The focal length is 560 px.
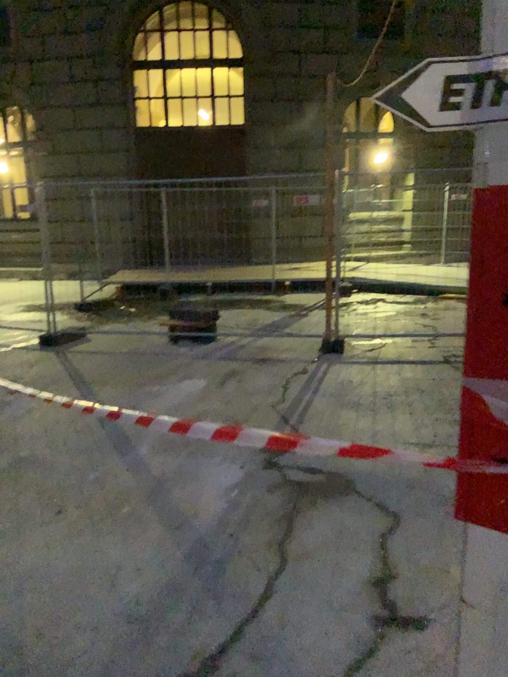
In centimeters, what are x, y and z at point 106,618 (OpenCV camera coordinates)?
(-56, 110, 214)

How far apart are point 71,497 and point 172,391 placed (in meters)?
1.85

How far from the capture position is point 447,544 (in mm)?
2473

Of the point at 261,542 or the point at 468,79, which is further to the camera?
the point at 261,542

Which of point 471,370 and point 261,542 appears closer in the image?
point 471,370

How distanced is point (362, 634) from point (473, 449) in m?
1.53

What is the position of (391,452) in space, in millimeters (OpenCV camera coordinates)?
(890, 778, 3611)

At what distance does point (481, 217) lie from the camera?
0.75 metres

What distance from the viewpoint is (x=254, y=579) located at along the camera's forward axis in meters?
2.37

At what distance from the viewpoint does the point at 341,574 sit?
2.40m

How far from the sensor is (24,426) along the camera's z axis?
430cm

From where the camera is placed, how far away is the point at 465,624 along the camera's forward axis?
35.6 inches

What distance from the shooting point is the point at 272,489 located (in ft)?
10.4

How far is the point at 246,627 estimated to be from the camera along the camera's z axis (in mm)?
2090

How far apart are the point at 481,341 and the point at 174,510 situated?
8.11 feet

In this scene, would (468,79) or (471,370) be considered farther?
(471,370)

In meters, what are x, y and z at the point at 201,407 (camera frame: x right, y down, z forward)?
(-0.42, 0.62, 4.58)

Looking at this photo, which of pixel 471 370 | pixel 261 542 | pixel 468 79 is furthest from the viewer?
pixel 261 542

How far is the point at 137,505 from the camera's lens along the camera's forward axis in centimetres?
303

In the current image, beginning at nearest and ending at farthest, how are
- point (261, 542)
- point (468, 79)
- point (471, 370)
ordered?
1. point (468, 79)
2. point (471, 370)
3. point (261, 542)

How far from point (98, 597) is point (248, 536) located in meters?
0.75

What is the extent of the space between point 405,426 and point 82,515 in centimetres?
236

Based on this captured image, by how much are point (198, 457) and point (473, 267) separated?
3.08m
